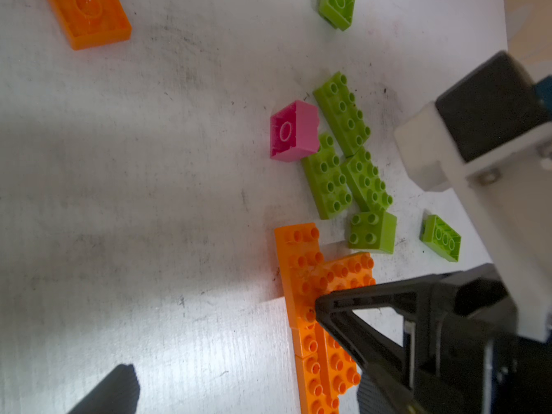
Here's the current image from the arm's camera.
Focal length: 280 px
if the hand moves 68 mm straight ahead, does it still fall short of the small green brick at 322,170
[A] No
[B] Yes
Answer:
B
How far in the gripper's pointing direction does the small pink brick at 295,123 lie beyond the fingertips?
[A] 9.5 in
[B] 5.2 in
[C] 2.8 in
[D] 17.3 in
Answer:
B
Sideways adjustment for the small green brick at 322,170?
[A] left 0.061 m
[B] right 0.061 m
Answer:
B
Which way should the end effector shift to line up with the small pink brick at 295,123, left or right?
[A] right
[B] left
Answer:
A
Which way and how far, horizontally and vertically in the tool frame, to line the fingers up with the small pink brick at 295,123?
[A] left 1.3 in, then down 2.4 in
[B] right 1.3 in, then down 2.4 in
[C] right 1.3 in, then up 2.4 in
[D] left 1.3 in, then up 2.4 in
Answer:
C
